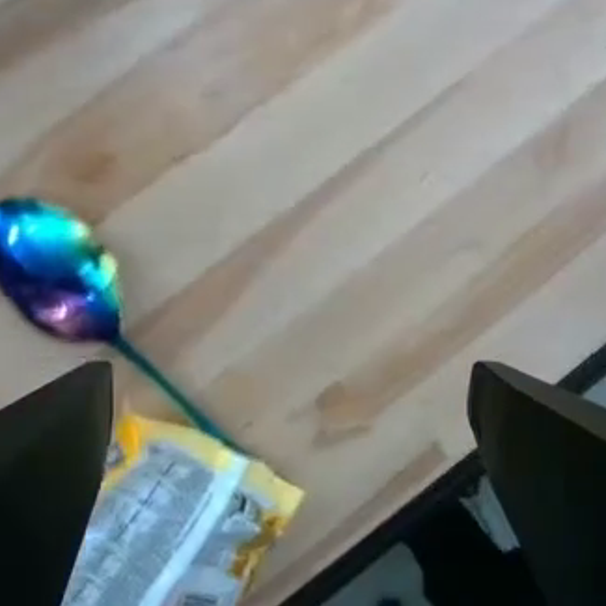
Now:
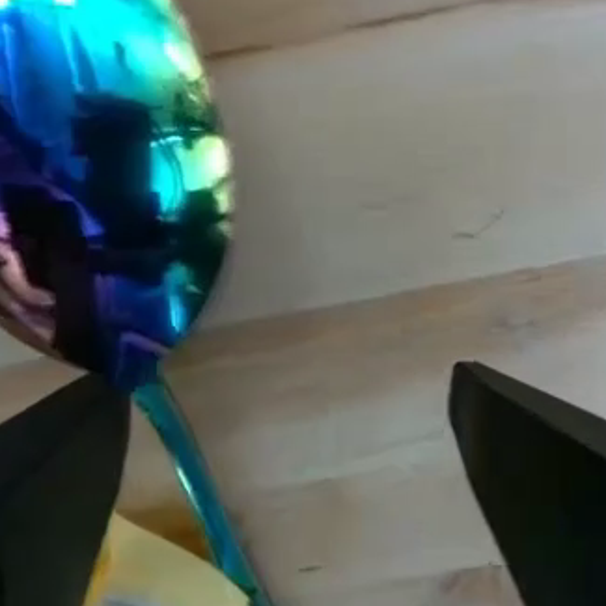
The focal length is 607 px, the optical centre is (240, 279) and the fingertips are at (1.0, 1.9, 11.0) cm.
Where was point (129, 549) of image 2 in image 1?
[149, 423]
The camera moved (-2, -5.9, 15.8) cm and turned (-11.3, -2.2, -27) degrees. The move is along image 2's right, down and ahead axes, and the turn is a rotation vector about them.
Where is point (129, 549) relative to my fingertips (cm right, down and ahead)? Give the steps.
Match in image 1: (149, 423)
Lens distortion: small
Without the rotation = (149, 423) rotated by (11.3, 2.2, 27) degrees = (147, 255)
Parallax in y = 255 - 549 = -294 px
Pixels from centre = 255 - 279 = -24 px
Depth = (focal length · move down - pixels from centre · move ahead) / parallax = (607 · (-5.9) - (-24) · 15.8) / (-294) = (-3581.3 - (-379.2)) / (-294) = -3202.1 / (-294) = 10.9 cm
Right of the camera = (x - centre x) · depth / focal length = (129 - 240) · 10.9 / 607 = -2.0 cm
Down from the camera = (y - centre y) · depth / focal length = (549 - 279) · 10.9 / 607 = 4.8 cm
Offset = (right, down, depth) - fingertips = (-2.0, 4.8, 10.9) - (1.0, 1.9, 11.0) = (-3.0, 2.9, -0.1) cm
Would closing now pinch that exact spot? no
